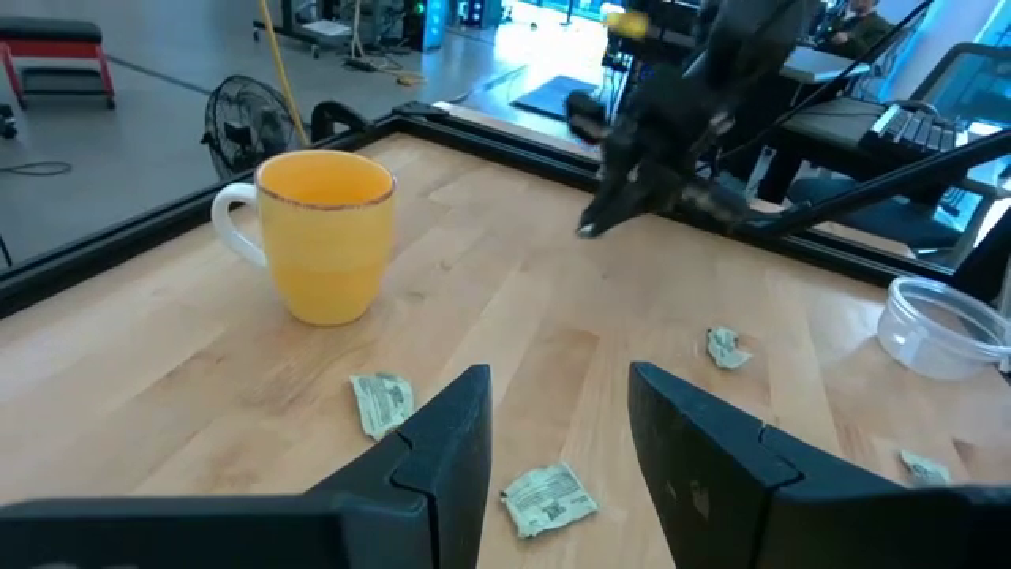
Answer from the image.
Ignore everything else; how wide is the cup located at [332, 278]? Approximately 10.7 centimeters
